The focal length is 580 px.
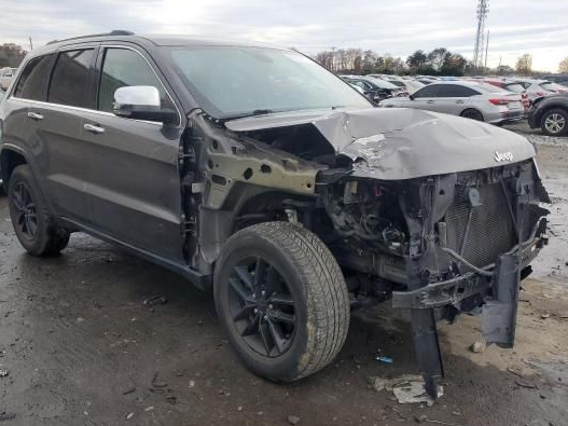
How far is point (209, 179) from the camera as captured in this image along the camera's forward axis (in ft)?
11.5

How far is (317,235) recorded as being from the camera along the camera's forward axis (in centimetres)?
347

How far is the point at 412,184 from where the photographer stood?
2.89m

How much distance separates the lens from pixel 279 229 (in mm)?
3213

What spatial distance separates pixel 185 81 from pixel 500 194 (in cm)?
207

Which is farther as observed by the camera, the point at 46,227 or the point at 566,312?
the point at 46,227

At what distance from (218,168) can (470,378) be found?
1.91 m

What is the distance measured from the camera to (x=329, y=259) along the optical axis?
308 centimetres

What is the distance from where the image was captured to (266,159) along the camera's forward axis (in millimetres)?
3192

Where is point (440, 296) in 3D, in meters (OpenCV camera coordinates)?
(0.79, 0.42, 2.93)

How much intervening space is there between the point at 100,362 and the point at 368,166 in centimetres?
205

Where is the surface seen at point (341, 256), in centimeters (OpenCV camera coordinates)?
(33, 25, 340)

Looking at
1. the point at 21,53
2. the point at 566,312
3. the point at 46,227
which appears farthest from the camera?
the point at 21,53

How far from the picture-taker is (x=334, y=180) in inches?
114

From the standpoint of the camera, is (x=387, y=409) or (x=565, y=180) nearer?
(x=387, y=409)

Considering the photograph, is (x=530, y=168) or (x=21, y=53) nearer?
(x=530, y=168)

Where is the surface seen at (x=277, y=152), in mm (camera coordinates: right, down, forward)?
(-36, -332, 3190)

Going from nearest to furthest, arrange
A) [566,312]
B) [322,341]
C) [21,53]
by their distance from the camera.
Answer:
1. [322,341]
2. [566,312]
3. [21,53]

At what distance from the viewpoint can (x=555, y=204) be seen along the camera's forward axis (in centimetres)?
770

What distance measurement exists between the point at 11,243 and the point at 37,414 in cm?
364

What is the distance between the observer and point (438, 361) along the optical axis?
296 centimetres

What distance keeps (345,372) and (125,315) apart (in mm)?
1749

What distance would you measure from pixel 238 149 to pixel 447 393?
179cm
